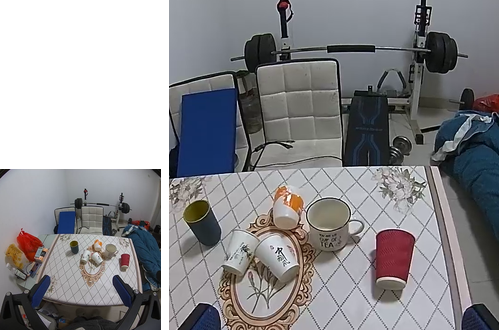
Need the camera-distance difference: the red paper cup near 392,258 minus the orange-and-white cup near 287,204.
Looks like -13 centimetres.
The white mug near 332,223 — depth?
59 centimetres or so.
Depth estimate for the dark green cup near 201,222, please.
60 centimetres, roughly.
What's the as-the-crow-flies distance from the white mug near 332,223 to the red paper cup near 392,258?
About 14 centimetres.
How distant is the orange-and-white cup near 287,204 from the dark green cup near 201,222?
About 21 centimetres.
